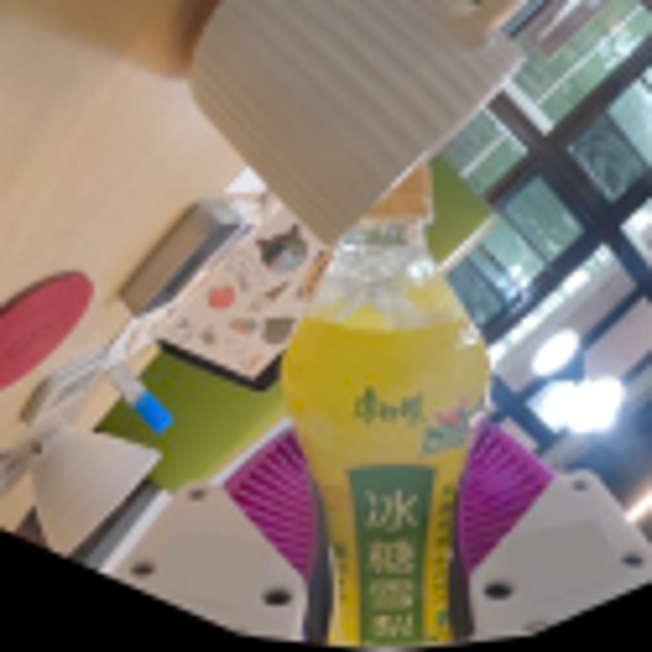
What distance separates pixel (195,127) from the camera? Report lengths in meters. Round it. 0.18 meters.
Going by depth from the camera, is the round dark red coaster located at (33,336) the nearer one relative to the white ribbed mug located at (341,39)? No.
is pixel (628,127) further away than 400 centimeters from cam No.
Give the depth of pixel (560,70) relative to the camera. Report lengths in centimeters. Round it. 226 centimeters.
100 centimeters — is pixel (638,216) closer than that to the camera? No.
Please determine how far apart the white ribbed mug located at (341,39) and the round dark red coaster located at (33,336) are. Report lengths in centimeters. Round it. 21 centimeters.
